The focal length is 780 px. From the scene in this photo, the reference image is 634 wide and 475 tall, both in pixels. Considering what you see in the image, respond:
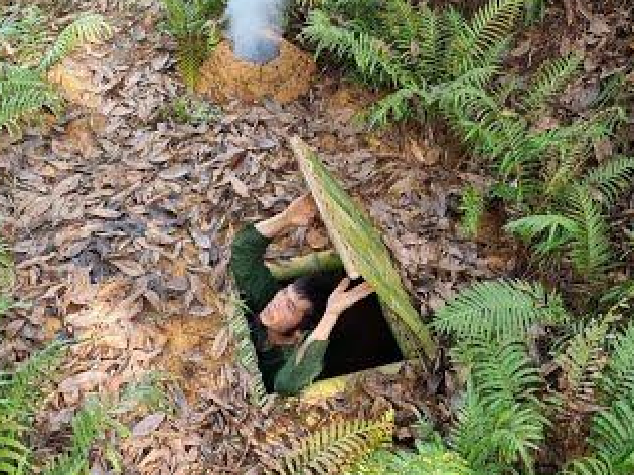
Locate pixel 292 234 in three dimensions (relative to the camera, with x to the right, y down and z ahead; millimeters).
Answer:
(-138, -20, 4285)

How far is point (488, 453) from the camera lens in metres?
3.50

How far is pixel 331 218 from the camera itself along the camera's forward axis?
3.91 m

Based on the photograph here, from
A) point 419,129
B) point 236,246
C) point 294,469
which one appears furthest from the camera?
point 419,129

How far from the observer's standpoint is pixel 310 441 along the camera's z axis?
133 inches

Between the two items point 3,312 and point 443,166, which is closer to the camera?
point 3,312

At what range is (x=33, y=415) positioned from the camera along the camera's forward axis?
3.61 metres

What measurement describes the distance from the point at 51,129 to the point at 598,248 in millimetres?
3231

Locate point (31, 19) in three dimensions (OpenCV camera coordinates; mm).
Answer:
(-1978, -1508, 5167)

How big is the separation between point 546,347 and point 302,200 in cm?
146

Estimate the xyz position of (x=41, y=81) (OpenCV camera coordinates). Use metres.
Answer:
(-1.67, -0.94, 4.54)

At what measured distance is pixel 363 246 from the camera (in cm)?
398

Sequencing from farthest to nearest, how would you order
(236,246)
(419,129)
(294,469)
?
1. (419,129)
2. (236,246)
3. (294,469)

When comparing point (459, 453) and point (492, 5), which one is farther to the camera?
point (492, 5)

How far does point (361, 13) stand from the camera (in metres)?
4.96

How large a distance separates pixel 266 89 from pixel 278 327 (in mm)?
1789

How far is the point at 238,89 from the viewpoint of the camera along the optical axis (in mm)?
5008

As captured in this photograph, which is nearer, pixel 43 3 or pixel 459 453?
pixel 459 453

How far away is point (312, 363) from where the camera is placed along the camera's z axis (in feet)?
12.5

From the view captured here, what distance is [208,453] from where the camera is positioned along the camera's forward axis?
367 cm

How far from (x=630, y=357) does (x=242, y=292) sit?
186 cm

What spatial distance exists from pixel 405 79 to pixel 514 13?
0.77 m

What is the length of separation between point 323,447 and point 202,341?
957mm
